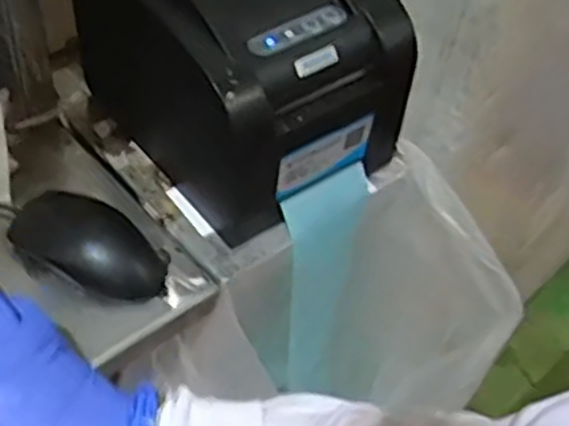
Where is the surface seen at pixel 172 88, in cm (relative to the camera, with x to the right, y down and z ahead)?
(-7.5, -8.2, 50.8)

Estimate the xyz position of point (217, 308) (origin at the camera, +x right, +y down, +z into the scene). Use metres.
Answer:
(-0.048, 0.067, 0.546)

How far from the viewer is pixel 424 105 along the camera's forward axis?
0.74 m

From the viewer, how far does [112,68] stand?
0.57 metres

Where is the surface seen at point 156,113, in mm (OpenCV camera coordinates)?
(-93, -71, 550)

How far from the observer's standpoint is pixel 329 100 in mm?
516

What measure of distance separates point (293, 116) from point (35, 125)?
0.723 ft

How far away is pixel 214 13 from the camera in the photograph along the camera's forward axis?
0.48 m

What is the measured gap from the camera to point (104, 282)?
50.0cm

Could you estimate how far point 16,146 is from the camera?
562mm

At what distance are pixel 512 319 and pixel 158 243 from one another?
0.884 feet

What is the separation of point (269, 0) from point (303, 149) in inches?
3.86

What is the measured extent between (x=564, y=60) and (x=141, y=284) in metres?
0.91

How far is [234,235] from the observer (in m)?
0.55

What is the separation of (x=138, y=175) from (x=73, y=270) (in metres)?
0.11

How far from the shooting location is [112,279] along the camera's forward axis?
0.50 metres

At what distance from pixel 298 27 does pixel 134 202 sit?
17.5cm

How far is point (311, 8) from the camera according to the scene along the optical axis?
51.6 cm
